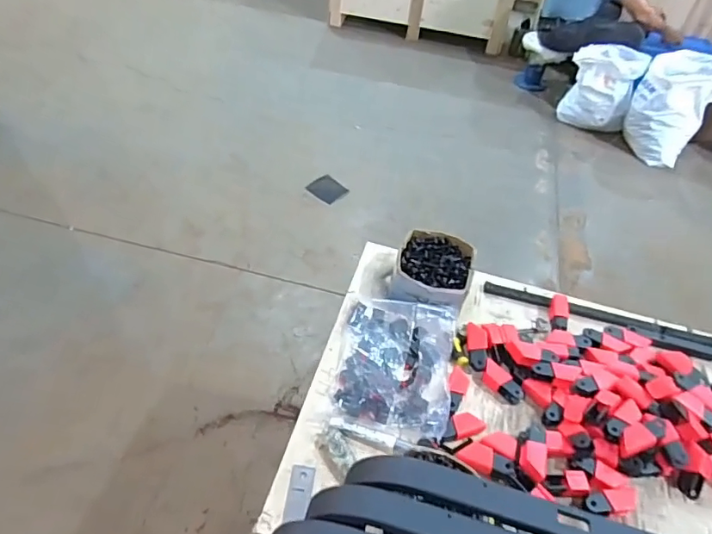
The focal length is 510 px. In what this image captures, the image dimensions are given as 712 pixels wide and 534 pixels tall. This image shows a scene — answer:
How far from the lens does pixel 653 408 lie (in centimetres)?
83.4

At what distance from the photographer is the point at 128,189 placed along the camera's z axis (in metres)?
2.204

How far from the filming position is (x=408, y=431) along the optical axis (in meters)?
0.808

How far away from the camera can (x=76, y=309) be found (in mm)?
1793

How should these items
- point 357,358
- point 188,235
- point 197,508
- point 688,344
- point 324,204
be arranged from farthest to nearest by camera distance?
point 324,204, point 188,235, point 197,508, point 688,344, point 357,358

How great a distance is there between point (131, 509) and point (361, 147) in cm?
194.2

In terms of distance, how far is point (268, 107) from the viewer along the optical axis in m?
2.687

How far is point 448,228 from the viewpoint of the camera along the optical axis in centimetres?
246.6

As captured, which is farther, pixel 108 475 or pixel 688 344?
pixel 108 475

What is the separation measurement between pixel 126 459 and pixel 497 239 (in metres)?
1.778

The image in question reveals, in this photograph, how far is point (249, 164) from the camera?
7.837 ft

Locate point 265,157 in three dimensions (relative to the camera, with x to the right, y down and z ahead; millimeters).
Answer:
(-437, -530, 2445)

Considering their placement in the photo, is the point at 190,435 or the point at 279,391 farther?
the point at 279,391

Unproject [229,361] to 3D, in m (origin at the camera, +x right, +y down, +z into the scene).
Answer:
(-0.442, 0.329, 1.766)

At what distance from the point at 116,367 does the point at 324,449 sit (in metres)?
1.236

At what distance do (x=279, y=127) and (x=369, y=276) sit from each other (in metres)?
1.811

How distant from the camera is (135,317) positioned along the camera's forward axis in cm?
181.7

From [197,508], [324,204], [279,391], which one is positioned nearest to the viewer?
[197,508]

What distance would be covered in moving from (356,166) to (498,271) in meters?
0.875

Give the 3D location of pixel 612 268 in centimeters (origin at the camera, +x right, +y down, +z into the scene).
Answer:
(109.4, 0.5, 219.7)

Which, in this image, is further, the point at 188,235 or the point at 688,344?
the point at 188,235

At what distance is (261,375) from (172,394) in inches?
11.53

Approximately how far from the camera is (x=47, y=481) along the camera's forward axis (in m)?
1.423
